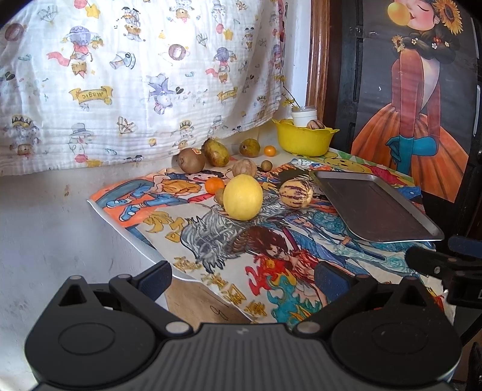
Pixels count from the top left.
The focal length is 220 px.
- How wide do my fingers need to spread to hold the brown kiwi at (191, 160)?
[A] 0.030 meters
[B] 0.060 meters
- B
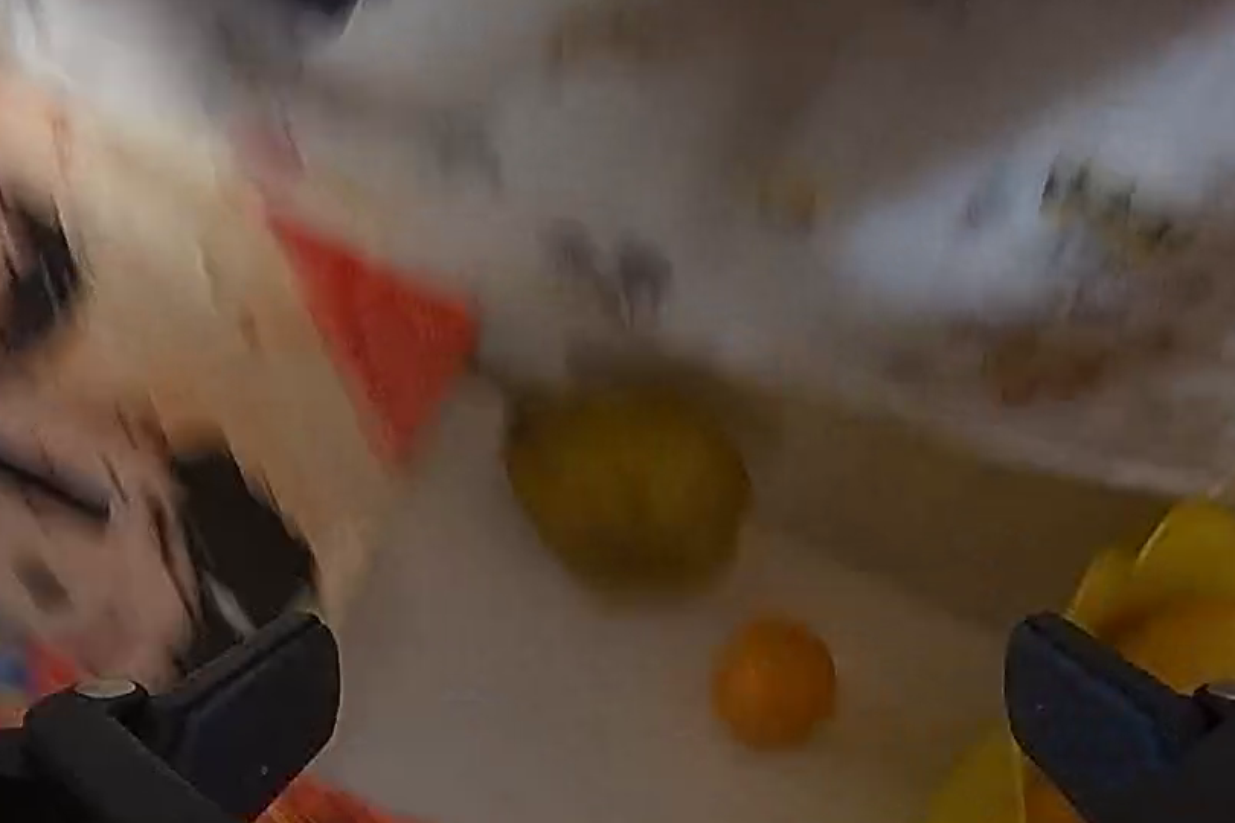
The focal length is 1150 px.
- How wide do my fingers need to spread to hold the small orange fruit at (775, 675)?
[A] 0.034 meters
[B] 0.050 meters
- A
